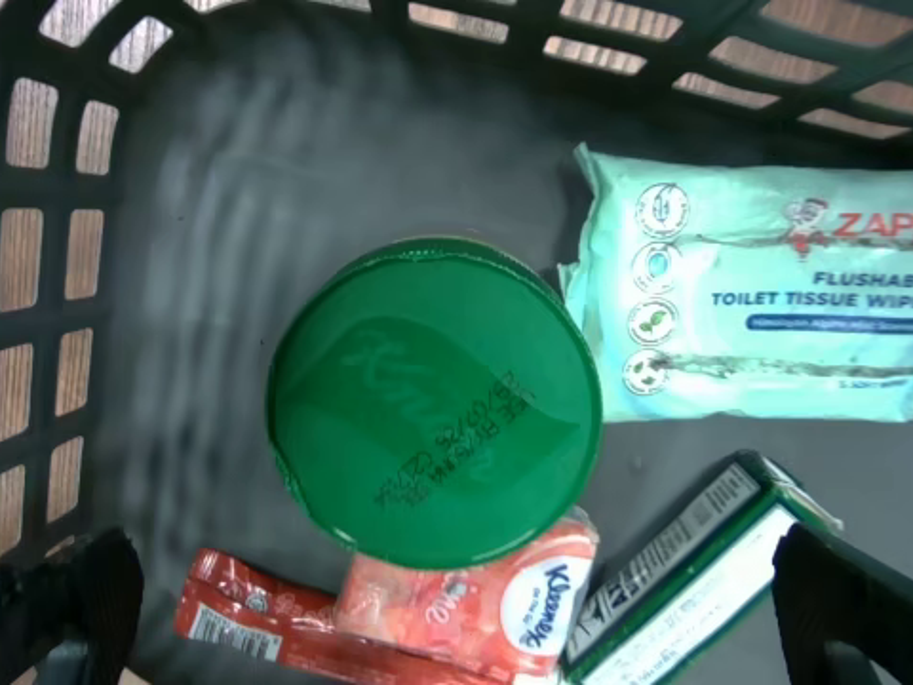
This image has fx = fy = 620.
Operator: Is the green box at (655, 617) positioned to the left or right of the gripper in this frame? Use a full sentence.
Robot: In this image, the green box at (655, 617) sits on the gripper's right.
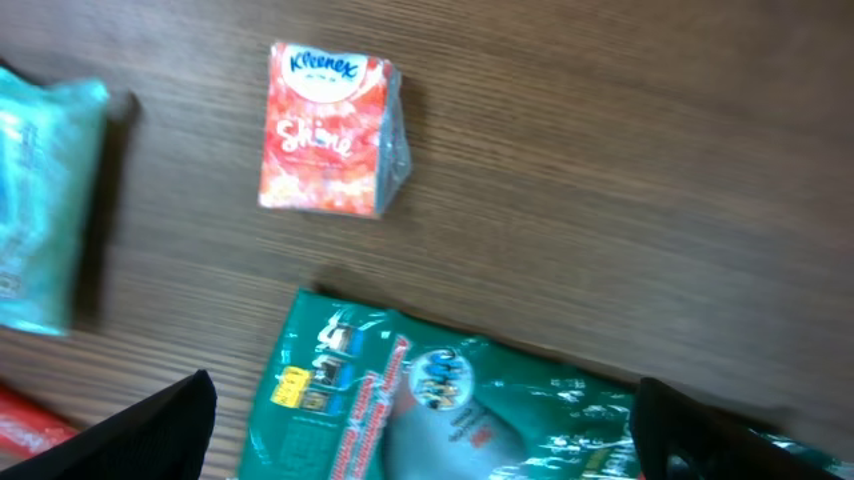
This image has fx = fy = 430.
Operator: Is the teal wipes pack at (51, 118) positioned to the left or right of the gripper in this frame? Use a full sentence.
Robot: In this image, the teal wipes pack at (51, 118) sits on the gripper's left.
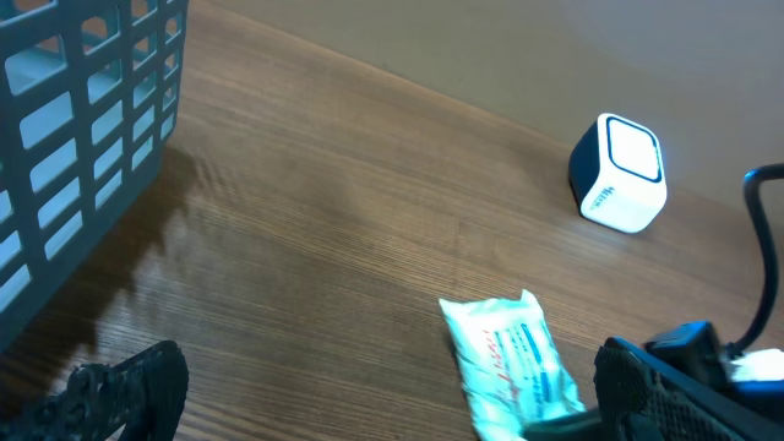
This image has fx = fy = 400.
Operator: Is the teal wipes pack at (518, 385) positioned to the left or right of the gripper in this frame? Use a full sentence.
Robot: In this image, the teal wipes pack at (518, 385) sits on the gripper's right.
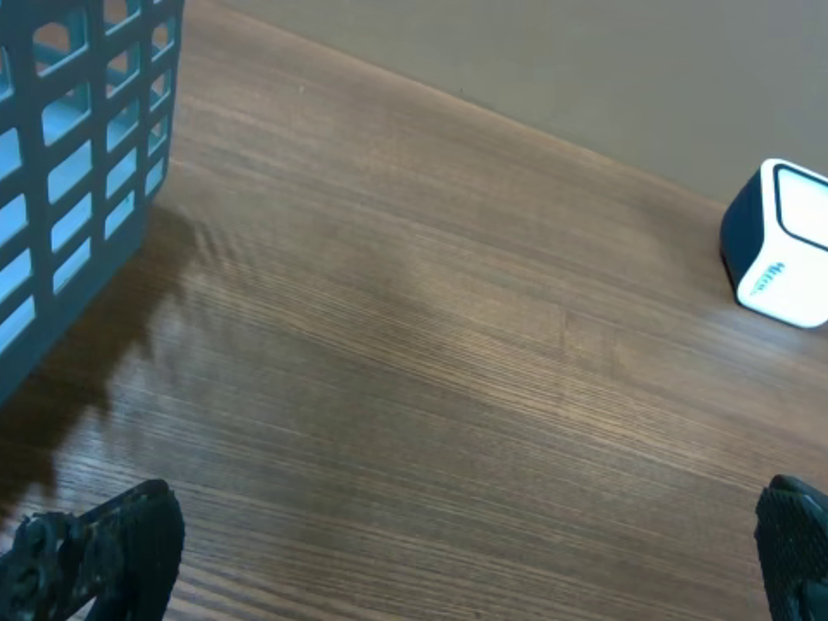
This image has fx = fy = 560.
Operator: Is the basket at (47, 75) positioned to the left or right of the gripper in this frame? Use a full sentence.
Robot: In this image, the basket at (47, 75) sits on the gripper's left.
